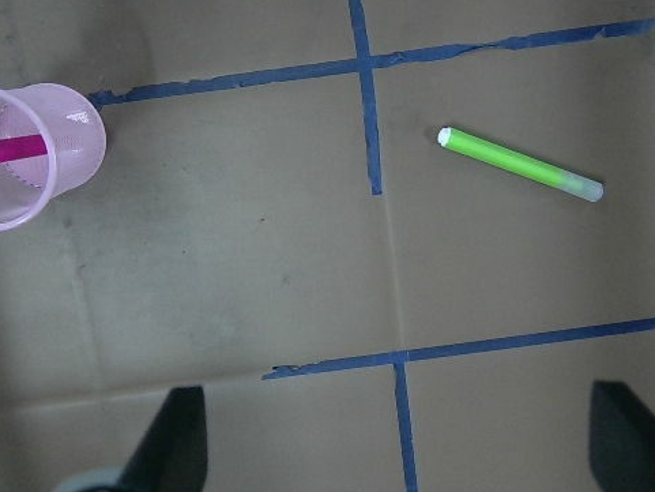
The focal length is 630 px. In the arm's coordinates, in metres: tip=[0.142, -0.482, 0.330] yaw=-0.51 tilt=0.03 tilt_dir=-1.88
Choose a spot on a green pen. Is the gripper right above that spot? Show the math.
Green pen: at (455, 141)
Spot straight below the gripper: (361, 189)
Offset right in the picture ≈ 0.072 m
Offset up in the picture ≈ 0.038 m
Picture right, in the arm's axes = (cos(yaw), sin(yaw)) = (cos(-0.51), sin(-0.51)) = (0.873, -0.488)
Picture up, in the arm's axes = (-sin(yaw), cos(yaw)) = (0.488, 0.873)
Move = offset right × picture right + offset up × picture up = 0.072 × (0.873, -0.488) + 0.038 × (0.488, 0.873) = (0.081, -0.002) m
Goal = tip + move = (0.142, -0.482) + (0.081, -0.002) = (0.223, -0.484) m
Length of the move = √(0.081² + (-0.002)²) = 0.081 m
Lined up (within 0.02 m)? 0.081 ≥ 0.02, so no
